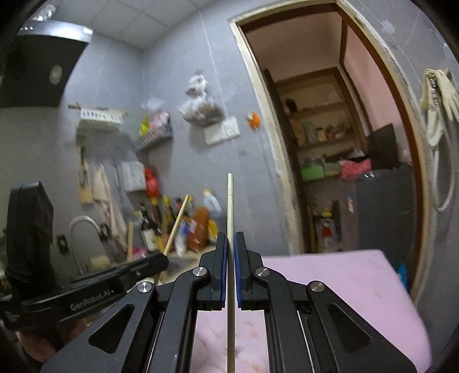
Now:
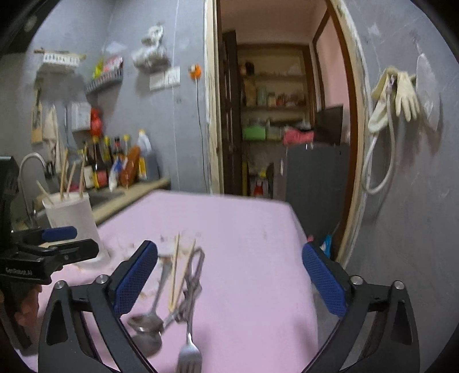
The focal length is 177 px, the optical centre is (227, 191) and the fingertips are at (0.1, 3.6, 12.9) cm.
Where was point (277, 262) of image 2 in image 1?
[396, 321]
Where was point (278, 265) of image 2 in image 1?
[398, 323]
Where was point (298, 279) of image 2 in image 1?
[417, 329]
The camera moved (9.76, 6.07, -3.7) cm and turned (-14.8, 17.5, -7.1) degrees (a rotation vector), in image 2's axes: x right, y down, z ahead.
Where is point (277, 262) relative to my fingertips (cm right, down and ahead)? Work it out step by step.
In image 1: (396, 321)
Lens distortion: too large to triangulate
Depth by eye ≈ 26.0 cm
Right of the camera ≈ 8.0 cm
Down from the camera ≈ 11.4 cm
From the fingertips = (right, down, depth) − fingertips = (8.0, 11.4, 26.0) − (0.1, 3.6, 12.9) = (7.9, 7.8, 13.1) cm
Would closing now pinch that exact spot? no
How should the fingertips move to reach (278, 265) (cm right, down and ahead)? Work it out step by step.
In image 1: (398, 323)
Lens distortion: too large to triangulate
Depth by eye ≈ 25.4 cm
Right of the camera ≈ 8.0 cm
Down from the camera ≈ 11.6 cm
From the fingertips = (right, down, depth) − fingertips = (8.0, 11.6, 25.4) − (0.1, 3.6, 12.9) = (7.9, 8.0, 12.5) cm
Would closing now pinch that exact spot? no
